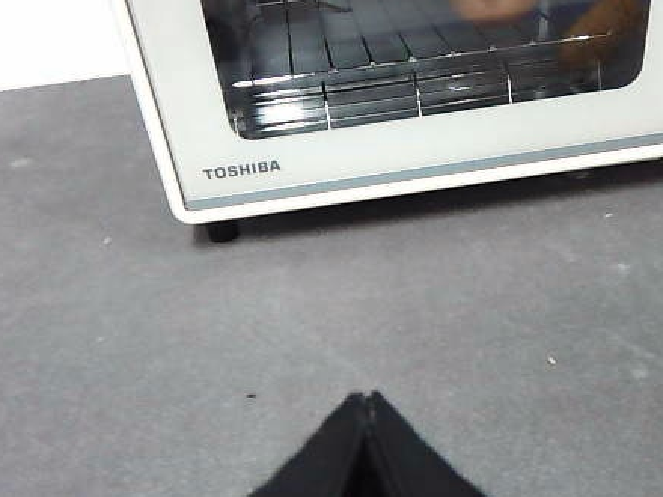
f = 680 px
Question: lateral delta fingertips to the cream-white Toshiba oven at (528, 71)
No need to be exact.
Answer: 9 cm to the right.

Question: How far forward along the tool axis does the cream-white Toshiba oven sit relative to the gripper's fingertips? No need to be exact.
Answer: 27 cm.

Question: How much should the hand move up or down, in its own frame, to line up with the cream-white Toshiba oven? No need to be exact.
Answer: 5 cm up.

